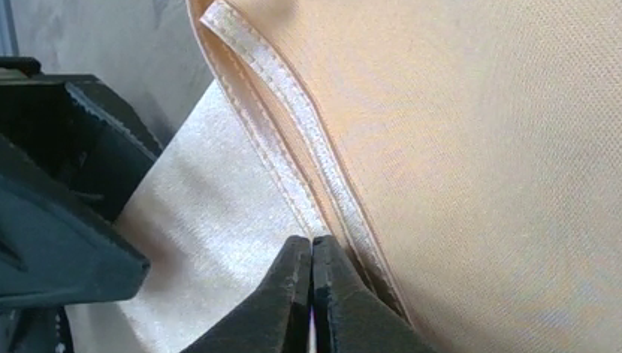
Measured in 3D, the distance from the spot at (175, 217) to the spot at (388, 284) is 3.2 in.
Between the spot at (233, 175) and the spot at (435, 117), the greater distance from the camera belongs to the spot at (233, 175).
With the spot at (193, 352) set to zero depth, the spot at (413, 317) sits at 1.8 in.
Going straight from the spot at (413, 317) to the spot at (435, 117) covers 1.5 in.
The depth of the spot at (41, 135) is 8.6 in.
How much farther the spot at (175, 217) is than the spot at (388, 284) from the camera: 2.4 in.
